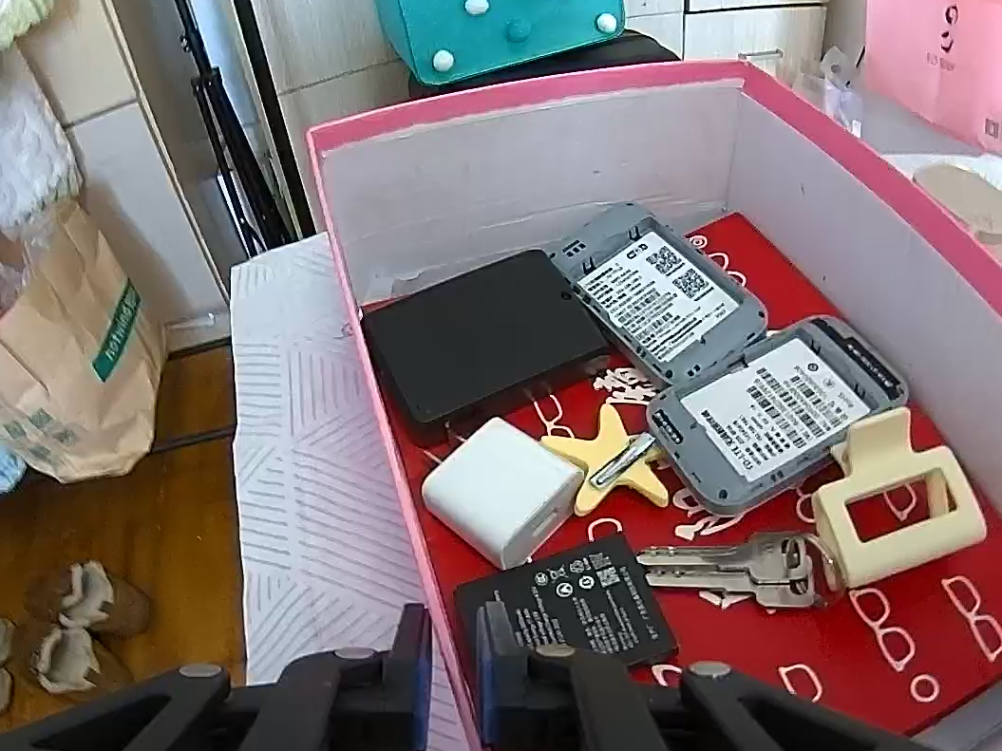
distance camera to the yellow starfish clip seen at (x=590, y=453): 0.254 meters
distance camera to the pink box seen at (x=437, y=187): 0.288 meters
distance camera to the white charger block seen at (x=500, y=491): 0.239 meters
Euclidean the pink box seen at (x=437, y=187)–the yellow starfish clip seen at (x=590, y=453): 0.131 meters
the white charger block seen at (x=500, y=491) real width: 0.045 meters
